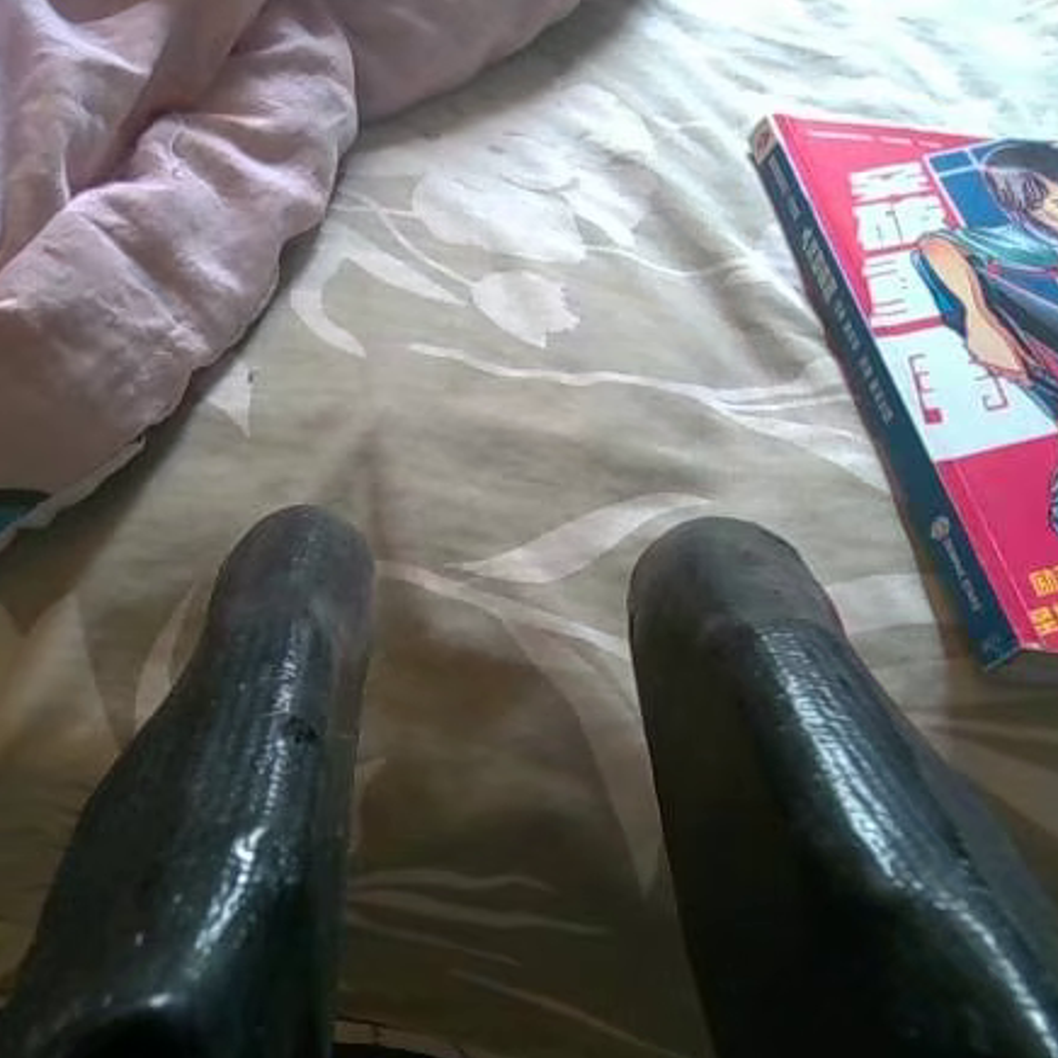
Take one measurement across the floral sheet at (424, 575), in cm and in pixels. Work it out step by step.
Physical span ≈ 28.8 cm
Opposite edges: (424, 107), (424, 1047)
Span in pixels = 1047 - 107 = 940 px
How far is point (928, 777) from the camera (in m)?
0.060
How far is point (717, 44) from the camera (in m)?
0.372
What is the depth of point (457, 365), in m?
0.244
